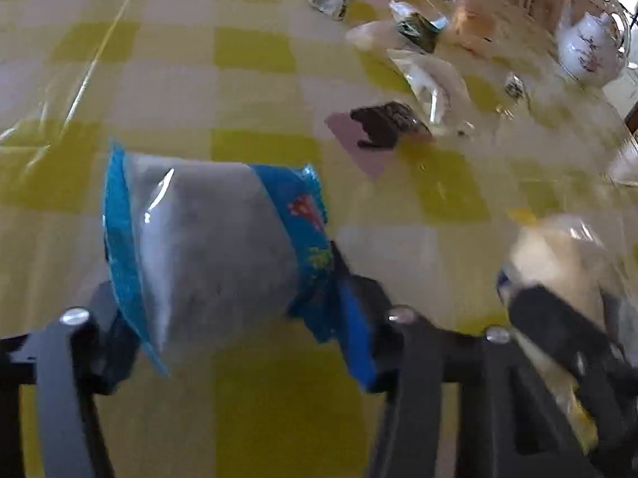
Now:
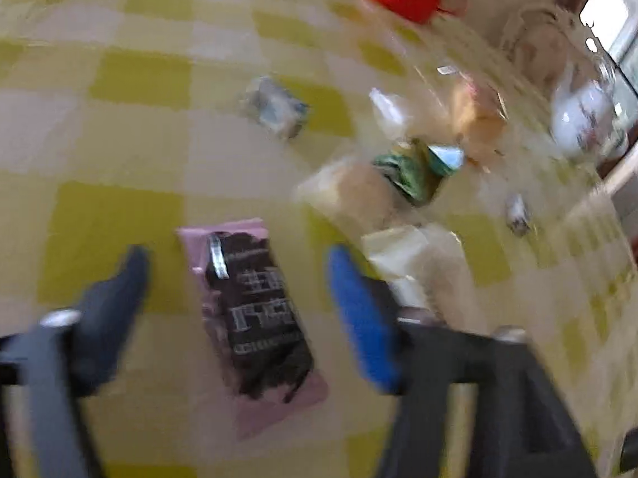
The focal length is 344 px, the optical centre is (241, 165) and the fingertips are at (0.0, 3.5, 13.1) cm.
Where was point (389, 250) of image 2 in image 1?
[404, 57]
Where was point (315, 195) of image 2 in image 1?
[357, 37]
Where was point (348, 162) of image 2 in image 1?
[375, 23]
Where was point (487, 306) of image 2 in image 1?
[487, 119]
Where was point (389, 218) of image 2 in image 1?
[403, 47]
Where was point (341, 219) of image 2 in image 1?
[374, 47]
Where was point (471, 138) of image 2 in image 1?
[465, 32]
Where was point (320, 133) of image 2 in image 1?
[358, 19]
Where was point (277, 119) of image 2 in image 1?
[330, 6]
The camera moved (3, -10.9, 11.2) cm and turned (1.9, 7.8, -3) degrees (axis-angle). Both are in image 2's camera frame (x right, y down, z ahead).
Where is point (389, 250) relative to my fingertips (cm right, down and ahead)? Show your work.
Same point in image 1: (404, 57)
Lens distortion: too large to triangulate
Estimated depth ≈ 14.7 cm
Right of the camera ≈ 6.9 cm
Down from the camera ≈ 4.0 cm
From the fingertips = (right, down, depth) - fingertips = (6.9, 4.0, 14.7) - (0.0, 3.5, 13.1) = (6.9, 0.5, 1.6) cm
Between the fingers? no
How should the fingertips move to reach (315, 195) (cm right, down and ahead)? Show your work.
Same point in image 1: (357, 37)
Lens distortion: too large to triangulate
Estimated depth ≈ 16.6 cm
Right of the camera = (x - centre x) * depth / focal length = (315 - 241) * 16.6 / 344 = 3.6 cm
Down from the camera = (y - centre y) * depth / focal length = (195 - 165) * 16.6 / 344 = 1.4 cm
From the fingertips = (right, down, depth) - fingertips = (3.6, 1.4, 16.6) - (0.0, 3.5, 13.1) = (3.6, -2.1, 3.5) cm
Between the fingers? no
